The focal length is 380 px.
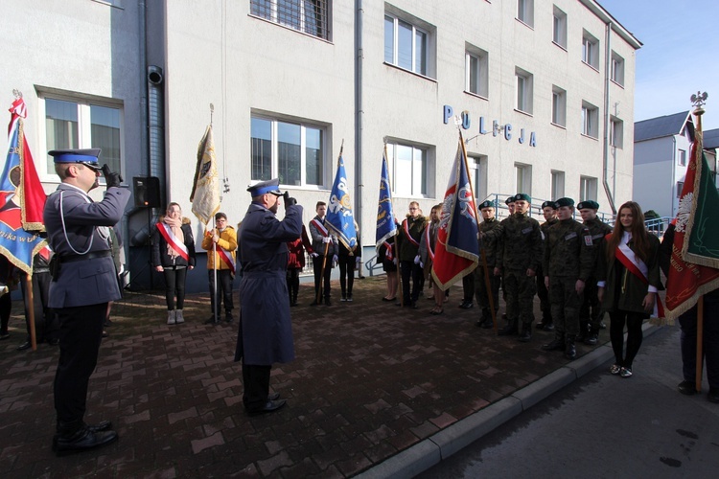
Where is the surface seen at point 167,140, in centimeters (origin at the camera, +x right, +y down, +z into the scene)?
(-402, -207, 798)

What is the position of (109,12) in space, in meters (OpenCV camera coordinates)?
(-5.00, -4.54, 7.65)

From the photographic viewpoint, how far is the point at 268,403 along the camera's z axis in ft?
10.9

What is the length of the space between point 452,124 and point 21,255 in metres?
11.2

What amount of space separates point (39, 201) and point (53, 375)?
2198mm

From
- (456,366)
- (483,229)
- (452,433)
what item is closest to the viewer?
(452,433)

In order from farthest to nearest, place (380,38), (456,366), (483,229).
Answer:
(380,38) → (483,229) → (456,366)

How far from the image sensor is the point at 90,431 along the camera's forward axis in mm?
2834

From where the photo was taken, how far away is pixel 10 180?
4906 mm

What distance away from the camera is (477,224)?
5805 millimetres

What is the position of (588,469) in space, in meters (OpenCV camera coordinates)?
(1.66, 1.68, 2.78)

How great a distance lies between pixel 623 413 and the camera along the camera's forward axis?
3.61 m

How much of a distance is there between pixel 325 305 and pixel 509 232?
3617 mm

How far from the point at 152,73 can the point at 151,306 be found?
467 cm

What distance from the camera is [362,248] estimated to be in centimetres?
1063

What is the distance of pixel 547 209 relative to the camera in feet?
19.8

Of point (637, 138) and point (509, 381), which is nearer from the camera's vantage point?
point (509, 381)

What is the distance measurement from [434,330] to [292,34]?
7711 millimetres

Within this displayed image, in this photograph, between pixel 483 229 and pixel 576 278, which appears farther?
pixel 483 229

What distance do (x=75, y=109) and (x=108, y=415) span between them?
694 cm

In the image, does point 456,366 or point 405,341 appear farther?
point 405,341

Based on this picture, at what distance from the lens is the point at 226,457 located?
2.69 m

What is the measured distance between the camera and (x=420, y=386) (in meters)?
3.87
